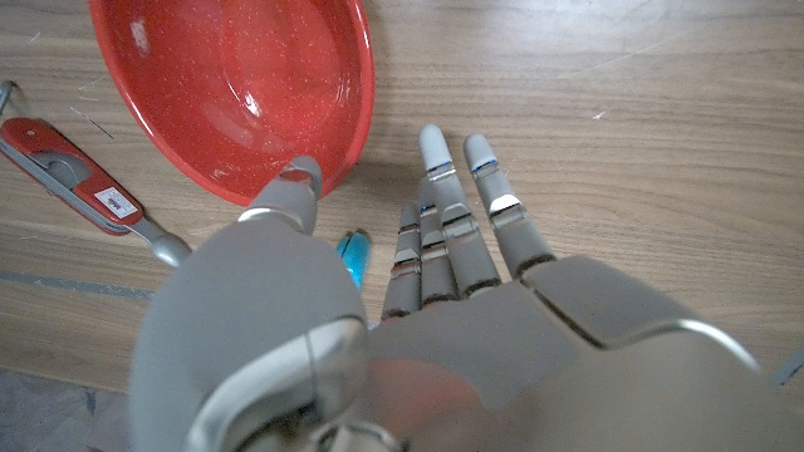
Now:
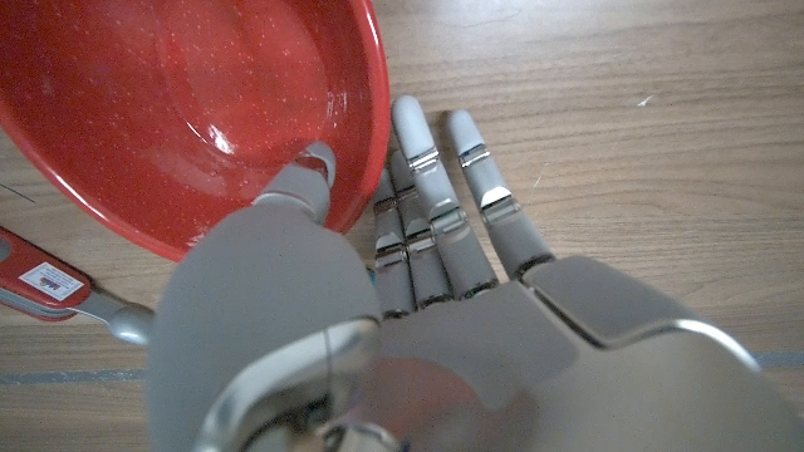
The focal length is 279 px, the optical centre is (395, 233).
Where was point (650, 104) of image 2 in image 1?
[603, 119]
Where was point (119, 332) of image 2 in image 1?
[158, 252]
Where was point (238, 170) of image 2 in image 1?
[264, 131]
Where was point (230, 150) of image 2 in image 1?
[260, 114]
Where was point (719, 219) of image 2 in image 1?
[670, 231]
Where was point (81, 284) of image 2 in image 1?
[135, 209]
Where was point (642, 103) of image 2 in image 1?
[597, 117]
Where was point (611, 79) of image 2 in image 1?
[569, 93]
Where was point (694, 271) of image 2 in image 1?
[649, 279]
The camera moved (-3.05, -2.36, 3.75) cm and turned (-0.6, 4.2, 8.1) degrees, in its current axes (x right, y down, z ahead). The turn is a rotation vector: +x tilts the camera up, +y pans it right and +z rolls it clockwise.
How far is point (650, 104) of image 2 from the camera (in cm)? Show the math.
In image 1: (603, 119)
Lens distortion: small, but non-square pixels can throw off triangulation
Estimated depth ≈ 16.0 cm
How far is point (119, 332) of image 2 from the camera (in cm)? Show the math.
In image 1: (158, 252)
Lens distortion: small, but non-square pixels can throw off triangulation
Estimated depth ≈ 22.2 cm
